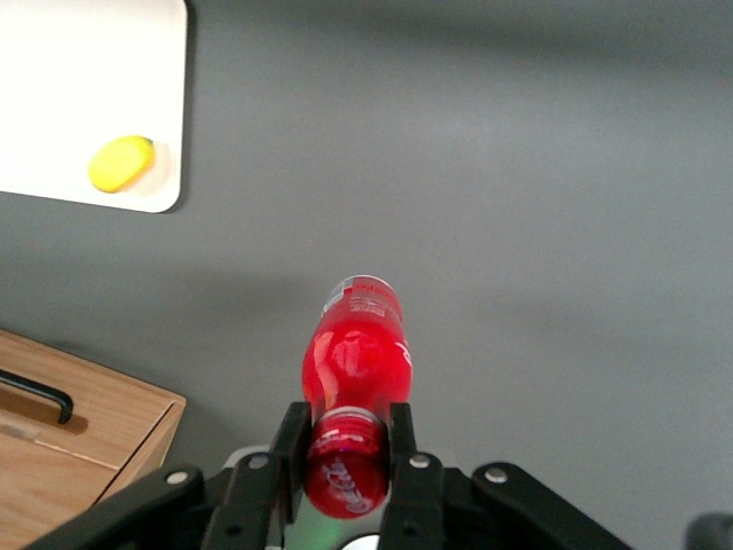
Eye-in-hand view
(1) Estimate the offset from the camera to the bottle in inches, expressed along x right, y down, z forward.
Solution: [-0.2, 1.4, 7.0]
